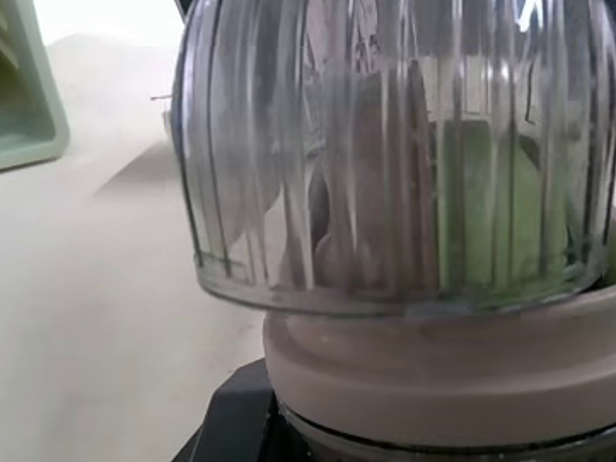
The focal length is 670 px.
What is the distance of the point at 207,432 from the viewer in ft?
0.224

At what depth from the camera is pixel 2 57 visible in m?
0.446

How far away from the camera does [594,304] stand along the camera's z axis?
0.055 m

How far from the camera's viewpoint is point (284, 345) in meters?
0.064

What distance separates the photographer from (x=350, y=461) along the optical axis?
0.061 metres

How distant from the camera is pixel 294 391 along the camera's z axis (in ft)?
0.206

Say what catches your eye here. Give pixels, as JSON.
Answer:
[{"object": "clear ribbed lid", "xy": [401, 103]}, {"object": "green soap", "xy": [495, 207]}]

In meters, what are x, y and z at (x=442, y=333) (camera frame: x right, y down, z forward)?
(0.011, 0.009, 0.055)

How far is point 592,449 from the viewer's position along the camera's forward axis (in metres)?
0.057

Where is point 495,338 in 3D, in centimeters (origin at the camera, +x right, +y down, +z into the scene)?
(1.6, 0.9, 5.5)

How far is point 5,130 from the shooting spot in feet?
1.431
